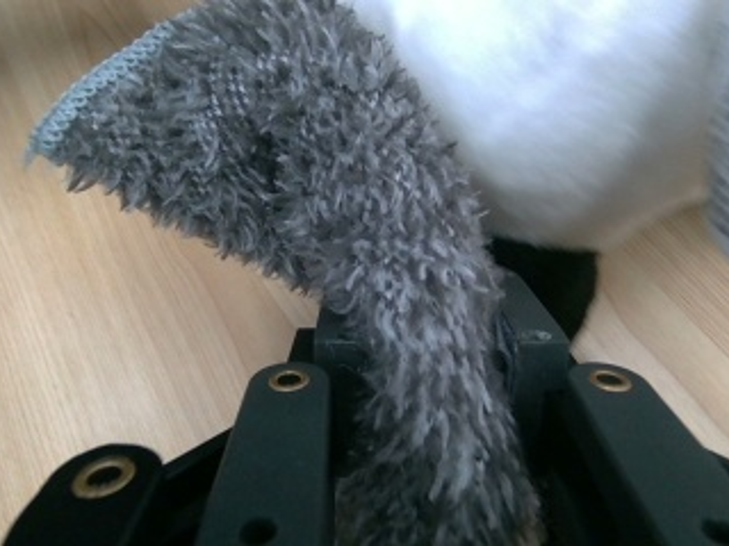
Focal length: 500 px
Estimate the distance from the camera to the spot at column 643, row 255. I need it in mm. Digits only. 177
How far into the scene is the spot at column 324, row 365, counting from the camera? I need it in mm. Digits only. 79
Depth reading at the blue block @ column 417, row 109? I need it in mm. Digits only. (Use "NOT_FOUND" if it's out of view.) NOT_FOUND
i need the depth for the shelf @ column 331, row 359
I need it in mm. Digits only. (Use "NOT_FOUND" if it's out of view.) NOT_FOUND
